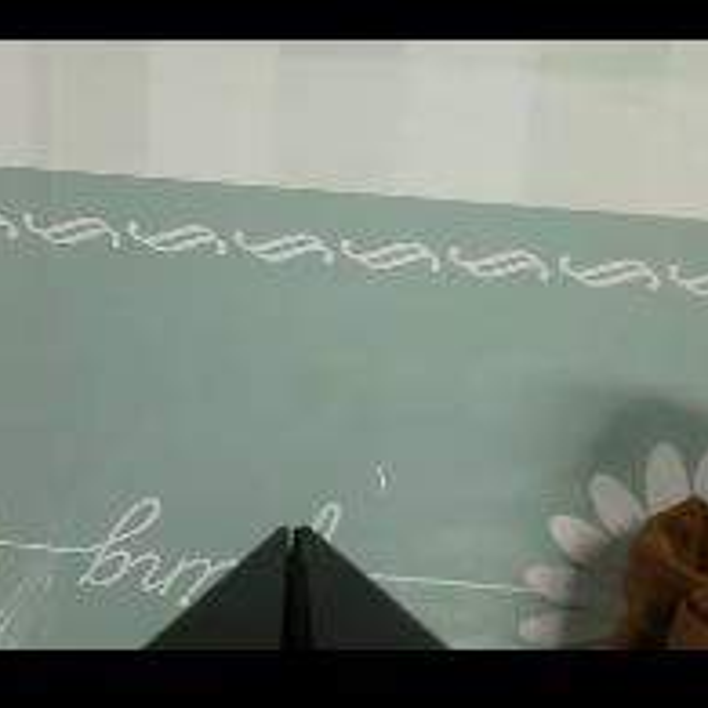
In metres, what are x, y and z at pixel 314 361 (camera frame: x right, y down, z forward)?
(-0.014, 0.003, 0.294)

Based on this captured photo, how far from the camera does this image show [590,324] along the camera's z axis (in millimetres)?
293

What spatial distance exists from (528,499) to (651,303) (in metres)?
0.08

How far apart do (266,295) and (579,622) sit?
170mm

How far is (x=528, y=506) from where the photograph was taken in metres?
0.31

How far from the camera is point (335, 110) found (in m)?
0.28

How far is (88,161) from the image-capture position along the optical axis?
0.913ft

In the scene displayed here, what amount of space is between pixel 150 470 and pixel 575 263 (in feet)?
0.55

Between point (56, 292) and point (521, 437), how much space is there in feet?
0.57

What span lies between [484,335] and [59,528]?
0.17m

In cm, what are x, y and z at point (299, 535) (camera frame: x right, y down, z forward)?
(-1.2, 4.1, 18.8)

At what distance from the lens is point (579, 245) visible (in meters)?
0.29

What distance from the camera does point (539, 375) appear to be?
29.7 centimetres

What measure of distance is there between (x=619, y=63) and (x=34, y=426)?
234 millimetres

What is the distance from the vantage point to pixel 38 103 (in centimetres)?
27.4

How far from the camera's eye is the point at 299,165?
28.0cm

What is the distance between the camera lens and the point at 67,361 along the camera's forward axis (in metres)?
0.29

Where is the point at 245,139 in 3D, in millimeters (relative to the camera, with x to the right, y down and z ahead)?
(-36, -71, 278)
